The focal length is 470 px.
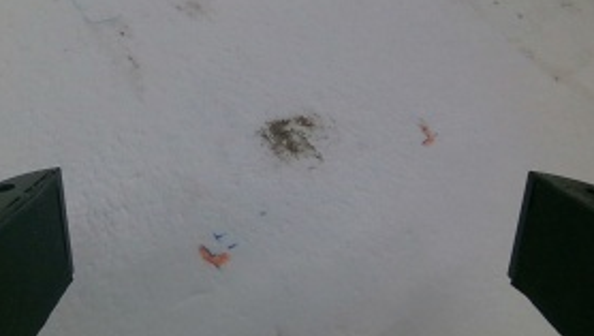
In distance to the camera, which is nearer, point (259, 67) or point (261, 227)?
point (261, 227)

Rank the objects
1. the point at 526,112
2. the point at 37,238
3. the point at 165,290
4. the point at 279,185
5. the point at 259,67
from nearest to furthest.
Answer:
the point at 37,238
the point at 165,290
the point at 279,185
the point at 259,67
the point at 526,112

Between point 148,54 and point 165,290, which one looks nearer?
point 165,290

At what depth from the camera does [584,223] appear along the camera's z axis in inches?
3.32

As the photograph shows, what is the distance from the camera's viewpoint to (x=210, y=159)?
15.4 cm

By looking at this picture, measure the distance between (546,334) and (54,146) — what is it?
16.5cm

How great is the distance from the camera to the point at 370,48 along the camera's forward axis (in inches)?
8.26

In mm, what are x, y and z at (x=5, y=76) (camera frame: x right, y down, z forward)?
(-100, -31, 147)

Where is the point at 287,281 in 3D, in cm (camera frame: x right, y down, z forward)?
(-0.3, 3.3, 13.8)

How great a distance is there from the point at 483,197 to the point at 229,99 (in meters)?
0.100

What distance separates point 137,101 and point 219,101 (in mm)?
29

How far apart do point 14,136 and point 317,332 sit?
11.0 cm

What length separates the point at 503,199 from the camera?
0.181 m

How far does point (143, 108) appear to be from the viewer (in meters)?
0.157

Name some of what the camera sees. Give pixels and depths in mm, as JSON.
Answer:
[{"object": "brown stain", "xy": [292, 136], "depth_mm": 169}]

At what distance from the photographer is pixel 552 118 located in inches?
8.55

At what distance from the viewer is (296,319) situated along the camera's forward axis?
5.21 inches

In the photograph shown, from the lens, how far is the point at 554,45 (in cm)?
25.2
